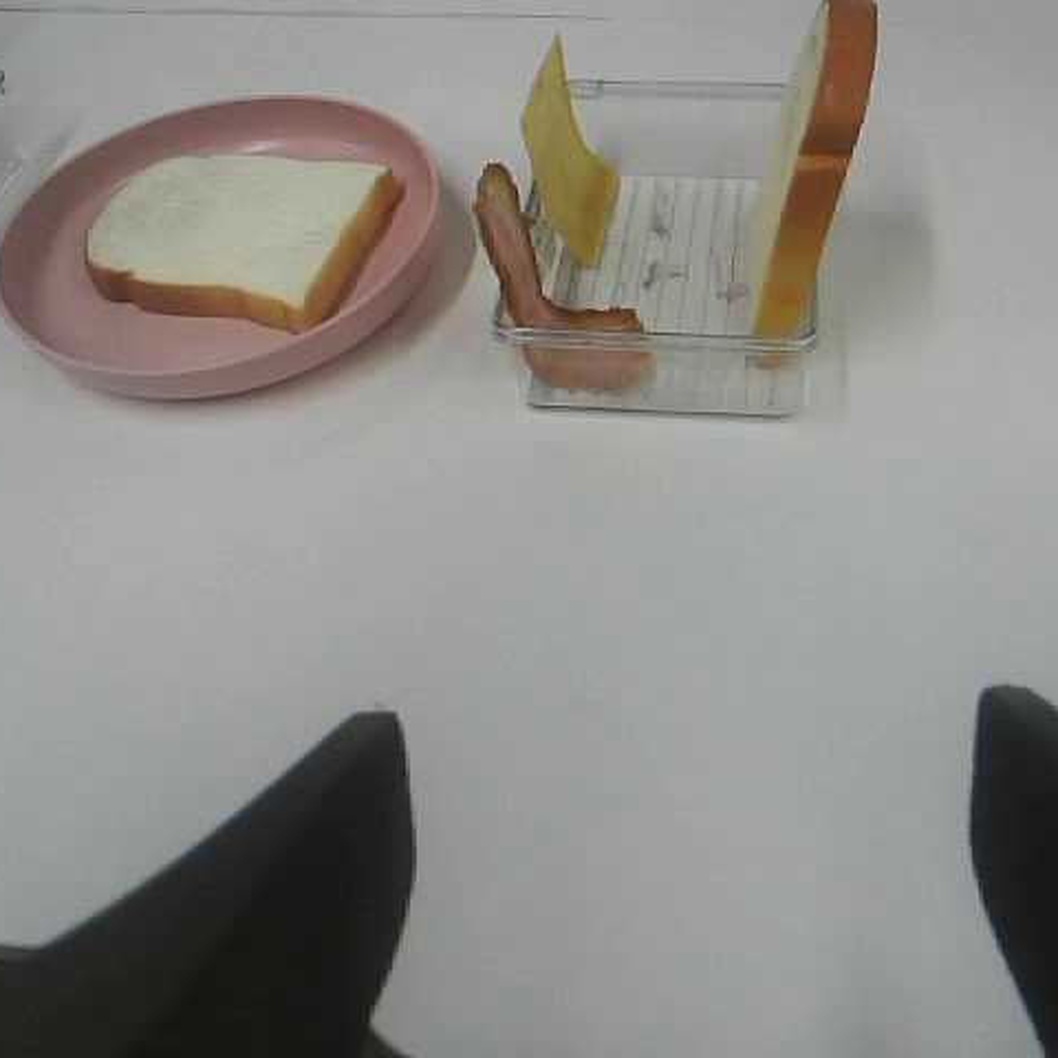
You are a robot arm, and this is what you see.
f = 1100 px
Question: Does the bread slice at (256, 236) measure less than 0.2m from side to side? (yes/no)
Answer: yes

